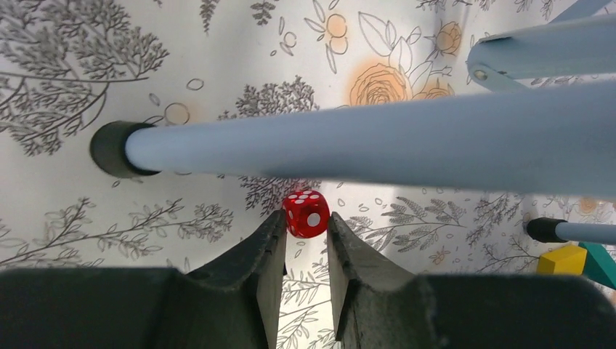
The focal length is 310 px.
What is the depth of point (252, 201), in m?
0.145
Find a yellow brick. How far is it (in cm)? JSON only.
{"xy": [564, 259], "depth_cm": 26.7}
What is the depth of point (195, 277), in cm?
7.2
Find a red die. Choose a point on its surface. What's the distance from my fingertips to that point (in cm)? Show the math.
Where the fingertips would meet: at (304, 217), depth ≈ 14.9 cm
Red die: at (306, 214), depth ≈ 14.3 cm
Forward = object depth - fingertip depth = 14.3 - 14.9 = -0.6 cm
Right of the fingertips ≈ 0.1 cm
Down from the fingertips ≈ -0.2 cm
Total distance = sqrt(forward^2 + right^2 + down^2) = sqrt((-0.6)^2 + 0.1^2 + (-0.2)^2) = 0.6 cm
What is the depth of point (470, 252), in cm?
22.6
